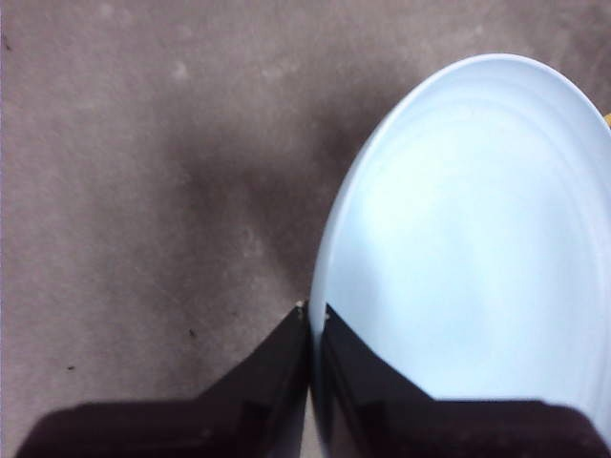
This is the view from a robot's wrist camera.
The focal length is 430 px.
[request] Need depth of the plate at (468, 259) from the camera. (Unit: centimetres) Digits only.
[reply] 18.3
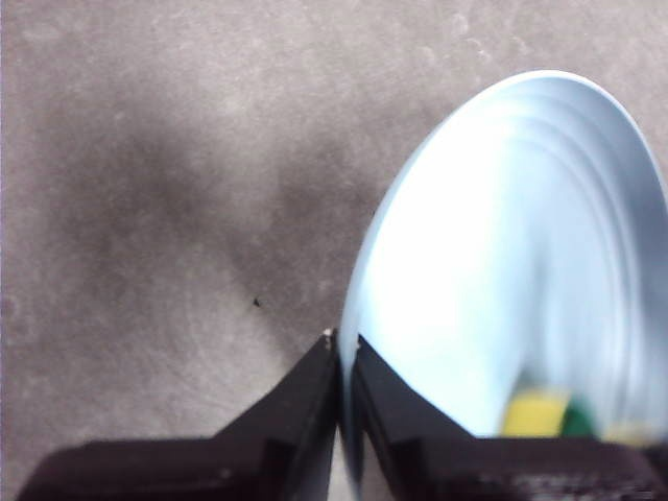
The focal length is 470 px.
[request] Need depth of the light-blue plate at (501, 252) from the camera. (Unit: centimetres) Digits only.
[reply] 17.7
